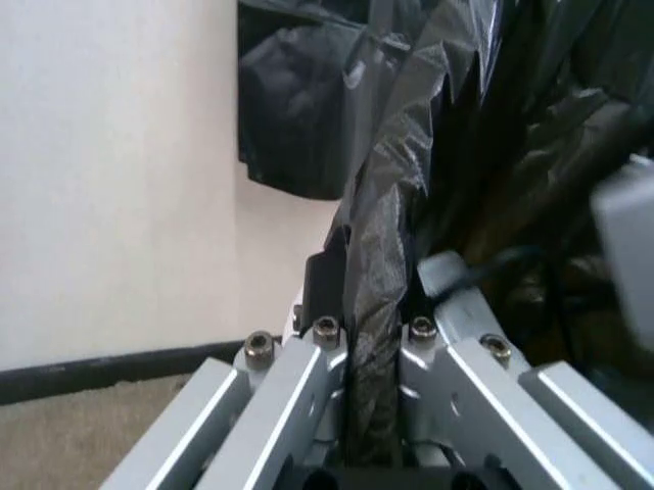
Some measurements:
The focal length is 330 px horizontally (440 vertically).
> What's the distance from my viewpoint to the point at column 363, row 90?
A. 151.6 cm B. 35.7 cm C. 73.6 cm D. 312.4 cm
B
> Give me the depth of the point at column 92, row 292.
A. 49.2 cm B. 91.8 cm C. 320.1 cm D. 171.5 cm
A
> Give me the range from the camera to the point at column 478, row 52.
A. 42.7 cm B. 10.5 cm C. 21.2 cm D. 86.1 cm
B
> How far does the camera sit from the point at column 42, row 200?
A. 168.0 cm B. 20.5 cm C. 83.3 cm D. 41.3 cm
D
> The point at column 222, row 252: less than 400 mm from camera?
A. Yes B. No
B
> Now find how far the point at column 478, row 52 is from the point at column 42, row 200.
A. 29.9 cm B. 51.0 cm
B
